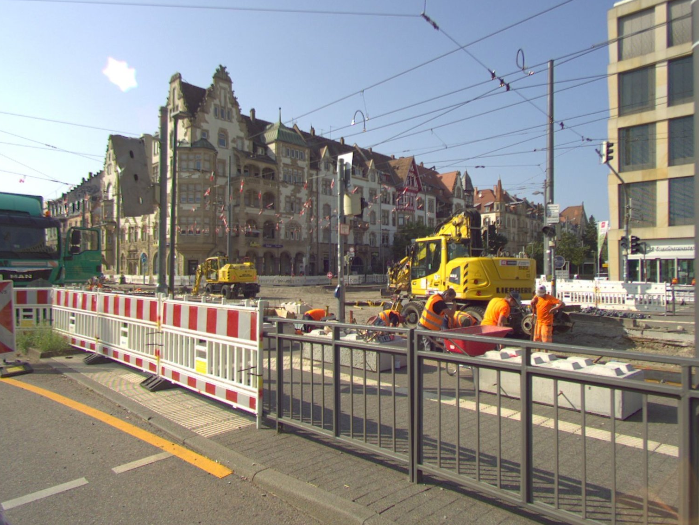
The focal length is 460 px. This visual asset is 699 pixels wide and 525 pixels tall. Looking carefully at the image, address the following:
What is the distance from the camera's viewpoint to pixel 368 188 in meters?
74.7

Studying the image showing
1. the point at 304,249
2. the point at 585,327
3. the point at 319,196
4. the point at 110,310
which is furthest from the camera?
the point at 319,196

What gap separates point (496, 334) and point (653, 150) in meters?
31.3

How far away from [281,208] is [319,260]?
1066 centimetres

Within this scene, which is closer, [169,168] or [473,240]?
[473,240]

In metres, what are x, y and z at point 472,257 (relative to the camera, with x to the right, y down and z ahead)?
(3.57, -0.14, 13.58)

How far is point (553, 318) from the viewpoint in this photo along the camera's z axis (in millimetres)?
10218

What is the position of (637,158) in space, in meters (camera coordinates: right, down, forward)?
(19.10, -6.71, 31.32)

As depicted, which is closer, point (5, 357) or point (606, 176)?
point (5, 357)

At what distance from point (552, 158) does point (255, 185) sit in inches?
1467

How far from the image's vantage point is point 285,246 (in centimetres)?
5920

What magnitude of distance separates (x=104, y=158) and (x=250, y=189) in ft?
101

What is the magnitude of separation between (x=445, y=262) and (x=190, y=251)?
144ft

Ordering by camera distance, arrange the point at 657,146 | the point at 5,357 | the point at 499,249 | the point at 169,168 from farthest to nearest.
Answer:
the point at 169,168 > the point at 657,146 > the point at 499,249 > the point at 5,357

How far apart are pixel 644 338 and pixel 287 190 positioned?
51.0 m

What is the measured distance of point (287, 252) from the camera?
59560 mm

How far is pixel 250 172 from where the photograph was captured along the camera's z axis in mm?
57833

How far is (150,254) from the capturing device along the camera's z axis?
193 feet

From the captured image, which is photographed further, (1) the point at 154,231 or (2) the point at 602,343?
(1) the point at 154,231

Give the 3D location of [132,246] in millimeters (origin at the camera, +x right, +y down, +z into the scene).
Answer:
(-30162, -2121, 63046)

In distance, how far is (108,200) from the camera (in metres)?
70.0

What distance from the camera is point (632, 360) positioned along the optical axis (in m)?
11.1

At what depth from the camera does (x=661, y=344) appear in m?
12.1
